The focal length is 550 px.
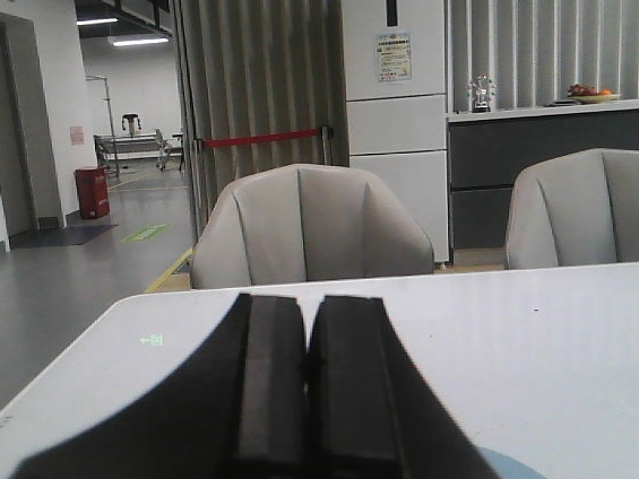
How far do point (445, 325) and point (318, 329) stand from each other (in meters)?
0.635

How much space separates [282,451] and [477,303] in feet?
2.448

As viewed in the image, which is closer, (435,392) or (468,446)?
(468,446)

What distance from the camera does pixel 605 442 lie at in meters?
0.467

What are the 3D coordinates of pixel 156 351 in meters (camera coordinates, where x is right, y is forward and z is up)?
(-0.204, 0.704, -0.141)

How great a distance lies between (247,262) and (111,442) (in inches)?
42.96

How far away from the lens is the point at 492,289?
0.829 meters

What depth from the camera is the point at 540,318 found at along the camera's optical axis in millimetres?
721

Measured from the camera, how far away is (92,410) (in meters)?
0.576

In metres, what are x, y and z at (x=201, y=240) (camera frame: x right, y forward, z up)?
(-0.236, 1.111, -0.001)

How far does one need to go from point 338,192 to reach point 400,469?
1.133 metres

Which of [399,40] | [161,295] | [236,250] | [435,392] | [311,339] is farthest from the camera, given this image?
[399,40]

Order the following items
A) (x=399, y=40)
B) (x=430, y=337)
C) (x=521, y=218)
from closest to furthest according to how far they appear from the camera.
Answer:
(x=430, y=337), (x=521, y=218), (x=399, y=40)

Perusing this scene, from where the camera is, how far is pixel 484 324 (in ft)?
2.330

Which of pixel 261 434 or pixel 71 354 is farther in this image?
pixel 71 354

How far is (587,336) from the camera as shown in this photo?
0.660 meters

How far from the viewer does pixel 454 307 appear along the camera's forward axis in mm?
772

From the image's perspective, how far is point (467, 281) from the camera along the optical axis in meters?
0.872

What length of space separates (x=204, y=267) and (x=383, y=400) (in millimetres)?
1013

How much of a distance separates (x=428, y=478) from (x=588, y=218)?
1143 millimetres

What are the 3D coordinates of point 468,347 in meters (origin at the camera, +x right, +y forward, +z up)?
(0.172, 0.653, -0.124)

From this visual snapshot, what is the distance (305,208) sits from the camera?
121.3 cm
